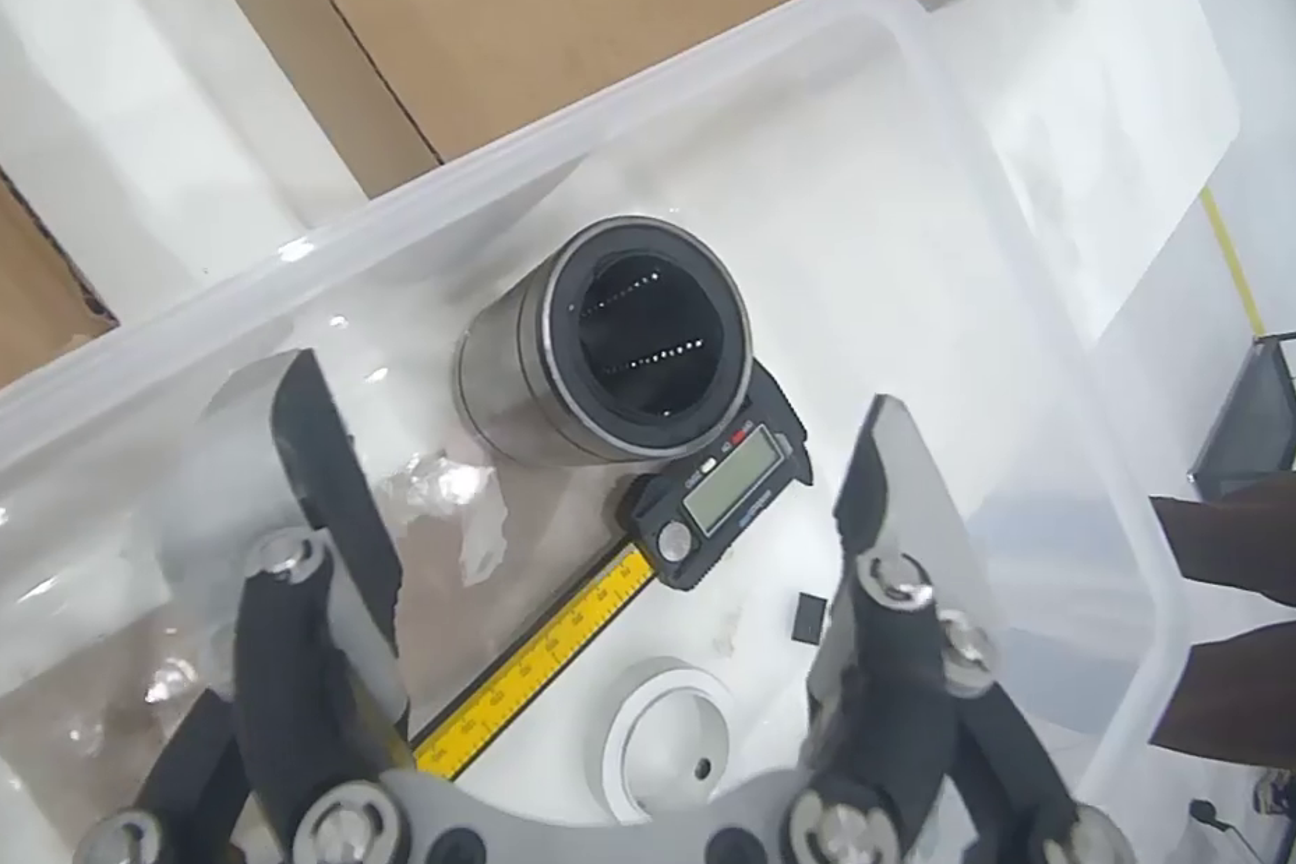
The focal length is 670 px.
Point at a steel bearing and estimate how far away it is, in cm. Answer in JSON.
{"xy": [508, 384], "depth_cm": 14.9}
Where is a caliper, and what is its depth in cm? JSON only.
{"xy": [730, 487], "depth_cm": 21.3}
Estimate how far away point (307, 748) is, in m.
0.070
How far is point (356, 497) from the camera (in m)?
0.102
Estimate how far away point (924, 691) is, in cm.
7.7
